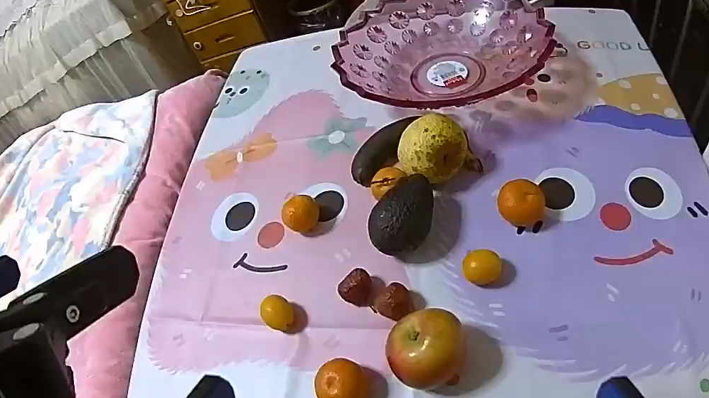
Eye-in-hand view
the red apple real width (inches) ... 2.4
